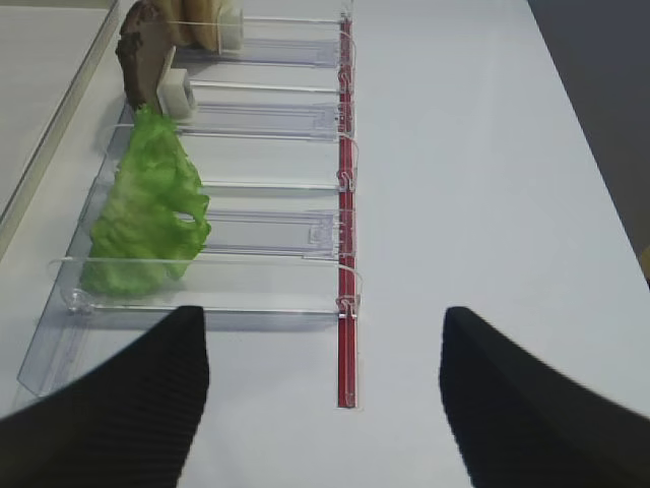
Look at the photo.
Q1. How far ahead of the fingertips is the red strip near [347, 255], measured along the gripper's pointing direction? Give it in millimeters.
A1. Looks like 204 mm.

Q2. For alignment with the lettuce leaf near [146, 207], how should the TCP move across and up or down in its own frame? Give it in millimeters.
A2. It's 103 mm left and 26 mm down in the gripper's frame.

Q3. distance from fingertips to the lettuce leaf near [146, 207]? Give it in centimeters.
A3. Around 19.8 cm to the lettuce leaf near [146, 207].

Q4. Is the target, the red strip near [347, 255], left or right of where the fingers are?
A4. From what I can see, right.

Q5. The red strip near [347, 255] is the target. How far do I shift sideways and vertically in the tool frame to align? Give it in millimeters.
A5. To line the gripper up with the red strip near [347, 255] in its own frame, it should move 16 mm right and 74 mm down.

